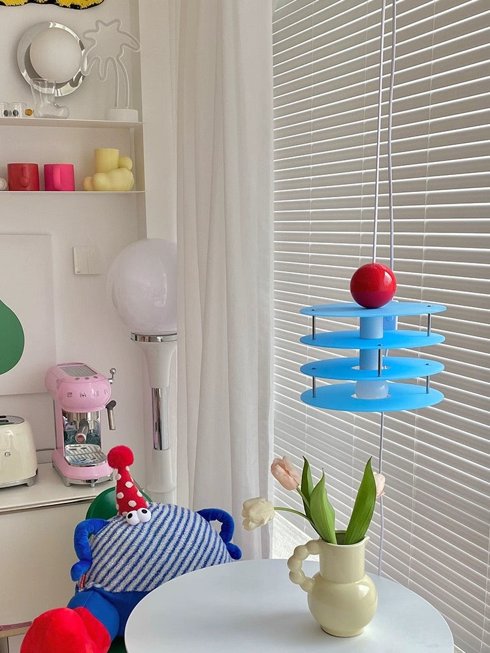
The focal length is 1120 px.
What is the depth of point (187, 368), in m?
2.941
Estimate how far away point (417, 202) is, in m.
2.382
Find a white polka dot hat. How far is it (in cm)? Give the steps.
Position in the image: (125, 480)
Edges: (117, 446), (131, 510)
Apparent span = sqrt((131 - 117)^2 + (510 - 446)^2) = 66 px
Real span: about 14.9 cm
Distance = focal length * real span / apparent span = 1120 * 14.9 / 66 = 252.8 cm
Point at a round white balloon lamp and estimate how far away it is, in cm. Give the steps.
Position in the image: (152, 334)
Edges: (142, 240), (166, 501)
Apparent span = sqrt((166 - 142)^2 + (501 - 240)^2) = 262 px
Real span: about 71.2 cm
Distance = focal length * real span / apparent span = 1120 * 71.2 / 262 = 304.4 cm
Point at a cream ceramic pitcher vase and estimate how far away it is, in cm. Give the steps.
Position in the image: (337, 585)
Edges: (316, 539), (358, 633)
Apparent span = sqrt((358 - 316)^2 + (633 - 539)^2) = 103 px
Real span: about 19.6 cm
Distance = focal length * real span / apparent span = 1120 * 19.6 / 103 = 213.1 cm
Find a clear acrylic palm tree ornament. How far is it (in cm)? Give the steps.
Position in the image: (107, 57)
Edges: (102, 21), (124, 119)
Apparent span = sqrt((124 - 102)^2 + (119 - 21)^2) = 100 px
Real span: about 30.5 cm
Distance = focal length * real span / apparent span = 1120 * 30.5 / 100 = 341.6 cm
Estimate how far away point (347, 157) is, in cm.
263.6
